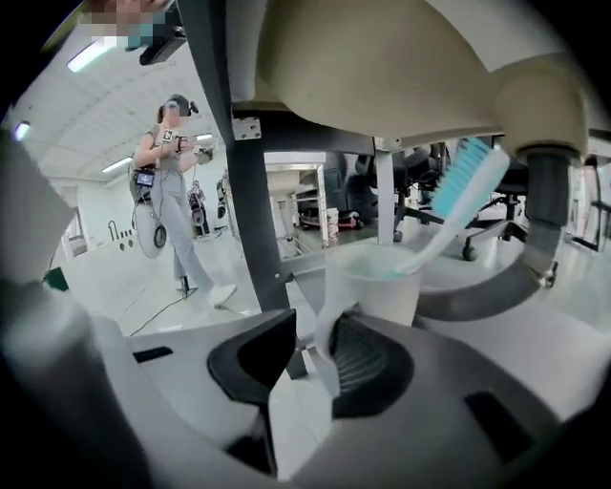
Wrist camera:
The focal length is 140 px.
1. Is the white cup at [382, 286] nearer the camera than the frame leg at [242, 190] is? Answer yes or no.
Yes.
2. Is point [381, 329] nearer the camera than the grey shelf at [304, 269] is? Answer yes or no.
Yes.
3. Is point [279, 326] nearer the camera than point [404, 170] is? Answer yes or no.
Yes.
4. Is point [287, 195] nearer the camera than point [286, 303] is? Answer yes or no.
No.
